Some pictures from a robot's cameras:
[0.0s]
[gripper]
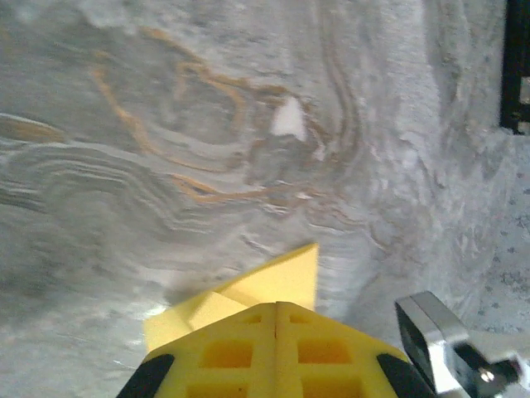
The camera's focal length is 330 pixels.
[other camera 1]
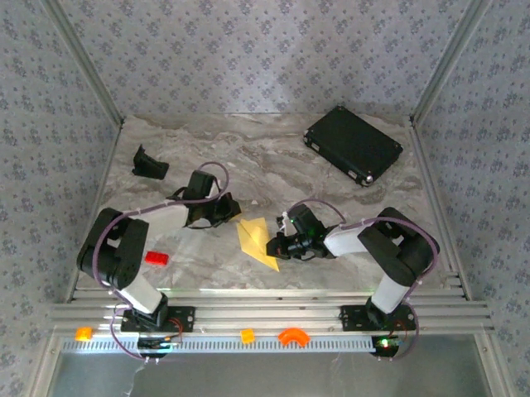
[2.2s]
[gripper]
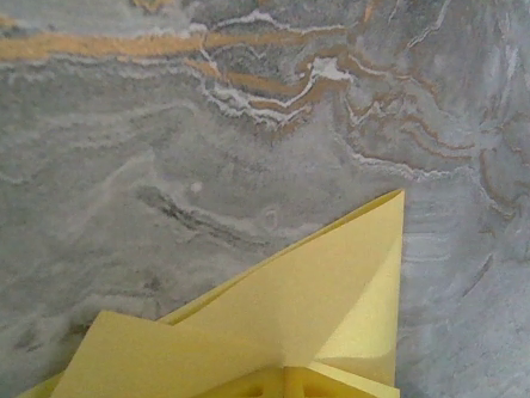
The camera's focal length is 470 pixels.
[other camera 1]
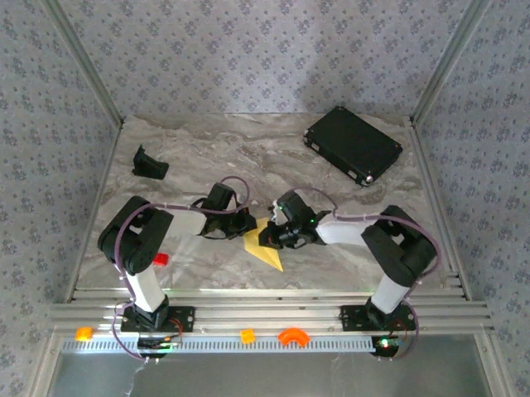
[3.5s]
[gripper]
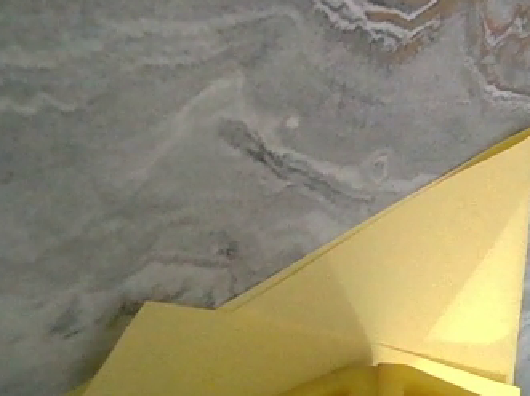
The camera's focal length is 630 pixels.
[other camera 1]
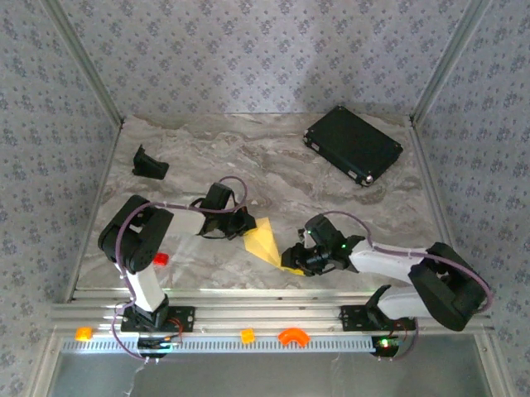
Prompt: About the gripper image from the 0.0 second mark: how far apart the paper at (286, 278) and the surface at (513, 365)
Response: About 11.6cm.

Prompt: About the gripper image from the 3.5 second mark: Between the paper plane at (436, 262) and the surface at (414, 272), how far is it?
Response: Roughly 0.5cm in a straight line.

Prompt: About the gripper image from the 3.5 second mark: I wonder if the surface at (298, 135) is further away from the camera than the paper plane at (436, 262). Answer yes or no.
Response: no

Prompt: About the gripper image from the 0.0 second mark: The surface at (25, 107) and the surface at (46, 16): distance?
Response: It comes to 2.2cm.

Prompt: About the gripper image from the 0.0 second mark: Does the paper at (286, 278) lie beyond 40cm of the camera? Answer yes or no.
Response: no

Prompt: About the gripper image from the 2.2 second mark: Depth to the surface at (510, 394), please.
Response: Depth: 25.2cm.

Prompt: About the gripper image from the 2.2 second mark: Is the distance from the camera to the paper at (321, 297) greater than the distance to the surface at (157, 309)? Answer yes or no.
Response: yes

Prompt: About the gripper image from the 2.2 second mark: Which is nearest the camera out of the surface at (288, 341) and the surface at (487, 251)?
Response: The surface at (288, 341) is closest.

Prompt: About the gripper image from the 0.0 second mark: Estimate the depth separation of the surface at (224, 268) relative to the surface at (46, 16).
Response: The surface at (224, 268) is farther by 5.7cm.

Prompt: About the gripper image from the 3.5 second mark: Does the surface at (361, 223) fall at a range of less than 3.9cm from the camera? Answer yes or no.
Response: no

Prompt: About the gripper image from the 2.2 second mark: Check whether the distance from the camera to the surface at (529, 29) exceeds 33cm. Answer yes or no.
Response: no

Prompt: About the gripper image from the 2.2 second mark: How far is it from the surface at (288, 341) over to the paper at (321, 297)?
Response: About 1.1cm.

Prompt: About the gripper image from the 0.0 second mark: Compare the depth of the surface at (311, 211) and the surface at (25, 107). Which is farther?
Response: That's the surface at (311, 211).

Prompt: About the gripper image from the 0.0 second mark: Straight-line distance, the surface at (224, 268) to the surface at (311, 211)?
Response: Approximately 5.6cm.

